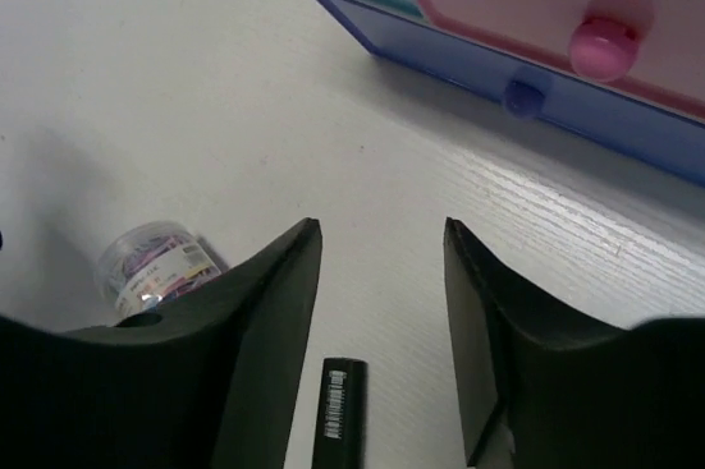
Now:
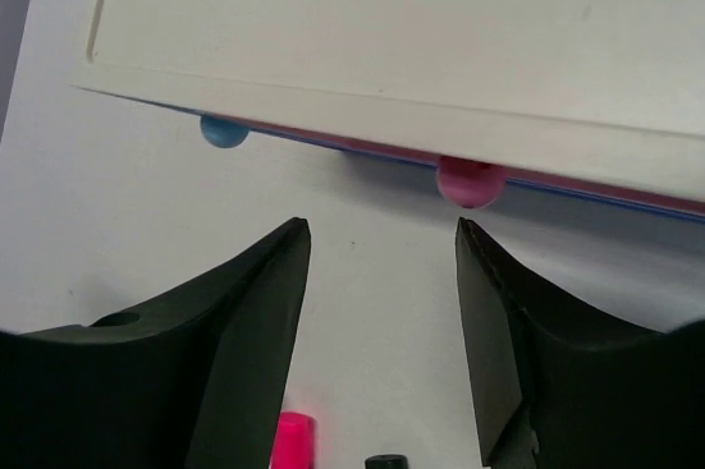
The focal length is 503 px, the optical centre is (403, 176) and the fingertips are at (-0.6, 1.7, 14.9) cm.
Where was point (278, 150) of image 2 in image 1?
[298, 38]
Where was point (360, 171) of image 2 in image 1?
[388, 79]
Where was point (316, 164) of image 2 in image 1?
[340, 63]
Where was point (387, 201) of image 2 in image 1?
[409, 115]
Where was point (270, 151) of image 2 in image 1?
[289, 37]
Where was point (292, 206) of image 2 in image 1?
[303, 98]
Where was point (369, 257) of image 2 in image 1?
[376, 165]
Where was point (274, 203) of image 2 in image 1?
[283, 91]
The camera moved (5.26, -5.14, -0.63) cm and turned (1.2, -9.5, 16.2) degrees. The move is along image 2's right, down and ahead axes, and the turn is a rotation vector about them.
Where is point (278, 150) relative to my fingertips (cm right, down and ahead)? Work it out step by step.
Match in image 1: (298, 38)
Lens distortion: small
Without the rotation = (298, 38) rotated by (-1.2, 9.5, -16.2) degrees = (351, 75)
Parallax in y = 75 - 150 = -75 px
Pixels from centre = 75 - 176 = -101 px
Depth = (focal length · move down - pixels from centre · move ahead) / parallax = (503 · (-5.14) - (-101) · (-0.63)) / (-75) = (-2585.42 - 63.63) / (-75) = -2649.05 / (-75) = 35.3 cm
Right of the camera = (x - centre x) · depth / focal length = (278 - 403) · 35.3 / 503 = -8.8 cm
Down from the camera = (y - centre y) · depth / focal length = (150 - 176) · 35.3 / 503 = -1.8 cm
From the fingertips = (right, down, depth) - fingertips = (-8.8, -1.8, 35.3) - (-0.6, 1.7, 14.9) = (-8.2, -3.5, 20.4) cm
If I closed now, would that point be between the fingertips? no
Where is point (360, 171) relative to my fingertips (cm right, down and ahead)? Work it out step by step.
Match in image 1: (388, 79)
Lens distortion: small
Without the rotation = (388, 79) rotated by (-1.2, 9.5, -16.2) degrees = (445, 86)
Parallax in x = 445 - 360 = 85 px
Pixels from centre = 445 - 403 = 42 px
Depth = (focal length · move right - pixels from centre · move ahead) / parallax = (503 · 5.26 - 42 · (-0.63)) / 85 = (2645.78 - (-26.46)) / 85 = 2672.24 / 85 = 31.4 cm
Right of the camera = (x - centre x) · depth / focal length = (360 - 403) · 31.4 / 503 = -2.7 cm
Down from the camera = (y - centre y) · depth / focal length = (171 - 176) · 31.4 / 503 = -0.3 cm
From the fingertips = (right, down, depth) - fingertips = (-2.7, -0.3, 31.4) - (-0.6, 1.7, 14.9) = (-2.1, -2.0, 16.5) cm
If I closed now, would that point be between the fingertips? no
